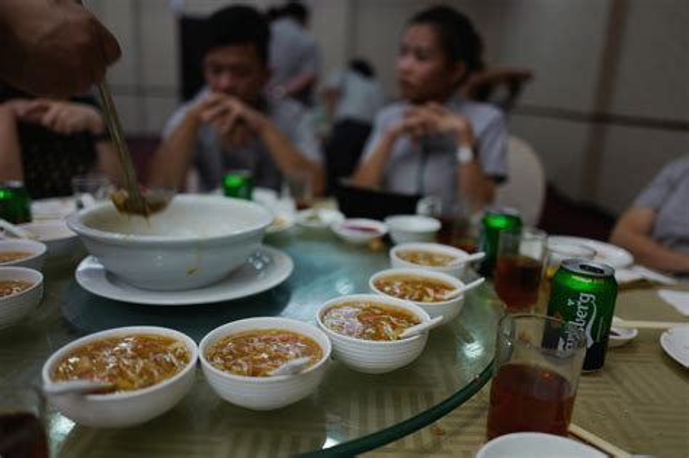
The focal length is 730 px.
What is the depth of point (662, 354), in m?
0.901
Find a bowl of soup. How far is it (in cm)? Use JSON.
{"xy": [173, 240], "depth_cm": 81.4}
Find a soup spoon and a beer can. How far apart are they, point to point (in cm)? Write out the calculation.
Soup spoon: pixel (79, 387), depth: about 60.4 cm
Beer can: pixel (586, 304), depth: about 80.6 cm
Gap in the image plane: about 49.0 cm
Depth gap = 80.6 - 60.4 = 20.2 cm
Distance = sqrt(gap in the image plane^2 + depth gap^2) = sqrt(49.0^2 + 20.2^2) = 53.0 cm
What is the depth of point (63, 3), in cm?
80.7
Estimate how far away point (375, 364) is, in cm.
72.6
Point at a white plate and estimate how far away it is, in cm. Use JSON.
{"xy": [215, 292], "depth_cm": 89.2}
